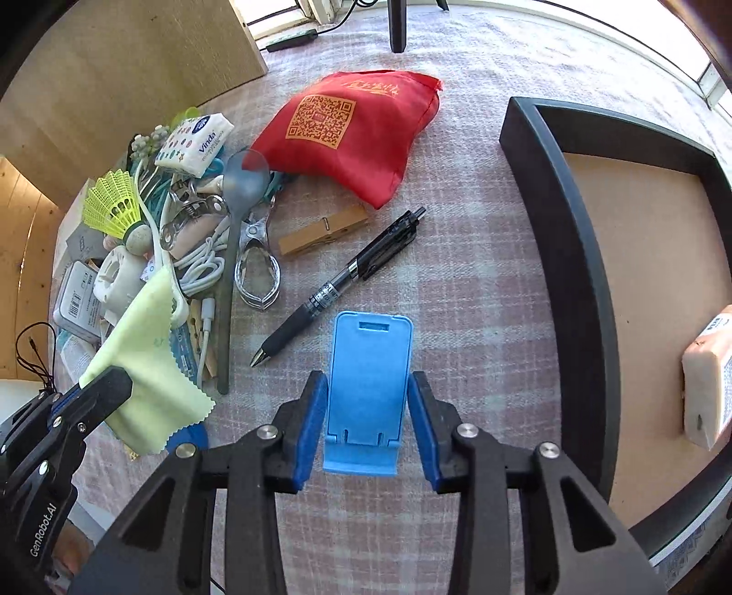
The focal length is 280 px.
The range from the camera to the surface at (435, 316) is 19.6 centimeters.
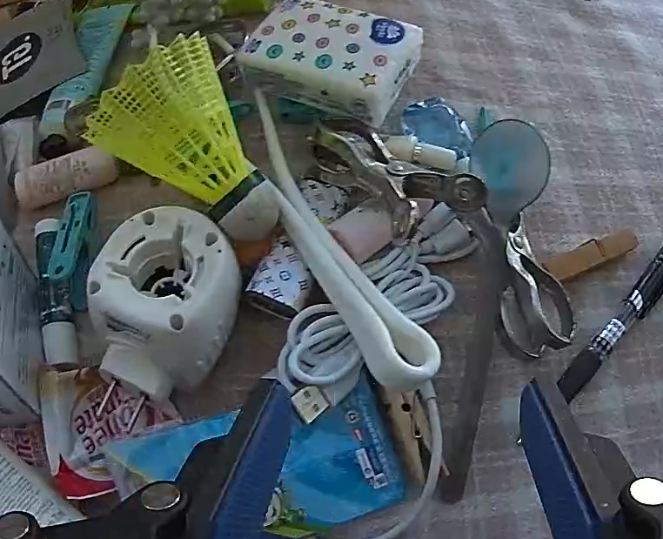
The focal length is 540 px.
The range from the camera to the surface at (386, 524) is 19.8 centimeters.
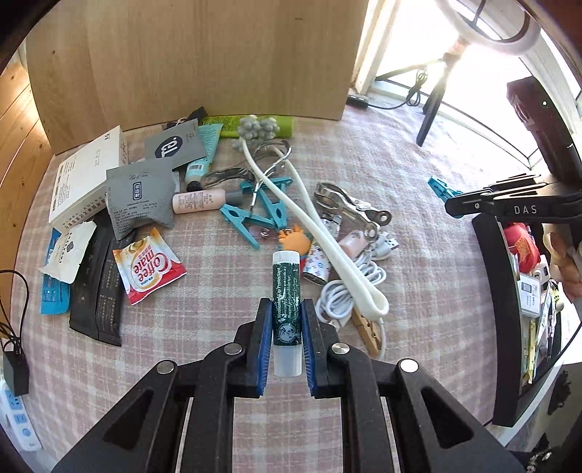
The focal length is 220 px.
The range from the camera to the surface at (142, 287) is 17.3 centimeters.
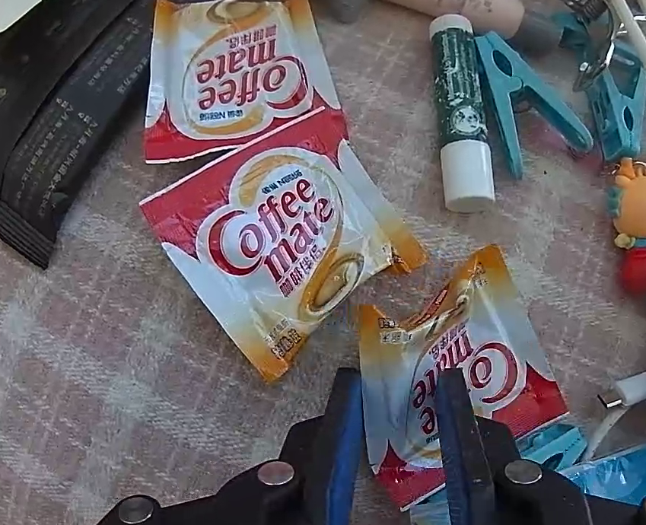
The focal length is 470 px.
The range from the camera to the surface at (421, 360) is 12.0 centimeters.
